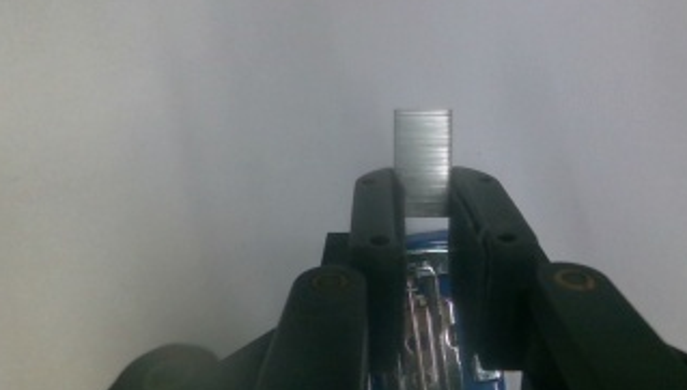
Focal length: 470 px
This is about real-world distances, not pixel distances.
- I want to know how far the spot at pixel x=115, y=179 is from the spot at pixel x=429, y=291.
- 12.6 cm.
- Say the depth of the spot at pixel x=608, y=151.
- 16.5 cm.
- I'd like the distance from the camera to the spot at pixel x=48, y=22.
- 19.0 cm.
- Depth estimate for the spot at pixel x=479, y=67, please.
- 17.1 cm.
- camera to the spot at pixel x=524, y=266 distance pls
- 7.2 cm.
